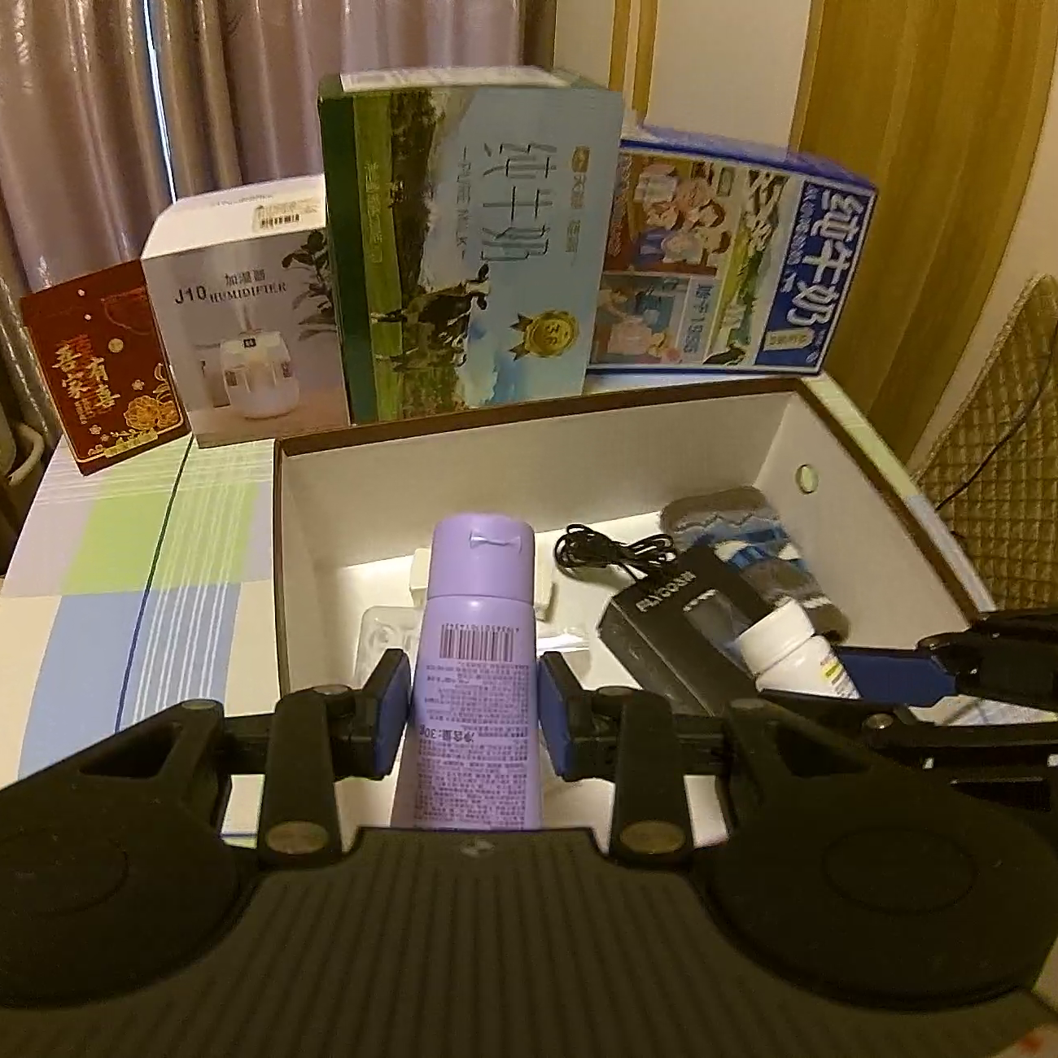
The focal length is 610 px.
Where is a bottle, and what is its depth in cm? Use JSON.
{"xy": [471, 773], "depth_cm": 12.7}
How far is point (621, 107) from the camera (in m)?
0.332
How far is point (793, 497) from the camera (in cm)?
39.5
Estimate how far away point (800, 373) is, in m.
0.569
